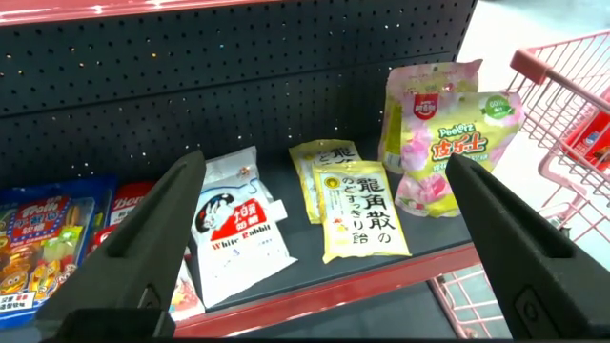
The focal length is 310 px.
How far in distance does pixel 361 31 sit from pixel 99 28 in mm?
385

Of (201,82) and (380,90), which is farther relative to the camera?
(380,90)

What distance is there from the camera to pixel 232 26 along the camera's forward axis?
0.459 m

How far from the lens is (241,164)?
0.539 meters

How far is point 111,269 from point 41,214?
0.549m

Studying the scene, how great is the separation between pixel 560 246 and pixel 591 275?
0.033 ft

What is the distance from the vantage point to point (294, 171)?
599 millimetres

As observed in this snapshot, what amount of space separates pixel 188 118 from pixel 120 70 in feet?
0.388

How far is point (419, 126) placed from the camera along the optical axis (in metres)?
0.448

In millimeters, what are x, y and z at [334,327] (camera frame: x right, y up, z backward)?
(71, -371, -775)

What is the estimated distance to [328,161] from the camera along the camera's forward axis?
1.944ft

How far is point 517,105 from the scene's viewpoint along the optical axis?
443mm

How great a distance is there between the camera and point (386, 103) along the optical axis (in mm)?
497

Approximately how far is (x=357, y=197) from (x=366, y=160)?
11.5 centimetres

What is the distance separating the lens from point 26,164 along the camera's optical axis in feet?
1.648

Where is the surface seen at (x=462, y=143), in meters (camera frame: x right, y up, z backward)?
(0.230, 0.050, -0.457)

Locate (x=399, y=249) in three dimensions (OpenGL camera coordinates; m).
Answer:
(0.144, -0.109, -0.477)

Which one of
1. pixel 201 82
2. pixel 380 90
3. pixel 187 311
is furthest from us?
pixel 380 90

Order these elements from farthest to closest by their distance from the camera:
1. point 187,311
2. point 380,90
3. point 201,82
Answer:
point 380,90, point 201,82, point 187,311

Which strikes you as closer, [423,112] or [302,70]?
[423,112]

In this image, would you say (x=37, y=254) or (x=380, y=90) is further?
(x=380, y=90)

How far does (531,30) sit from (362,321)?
2.713m

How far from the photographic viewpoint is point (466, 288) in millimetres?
864
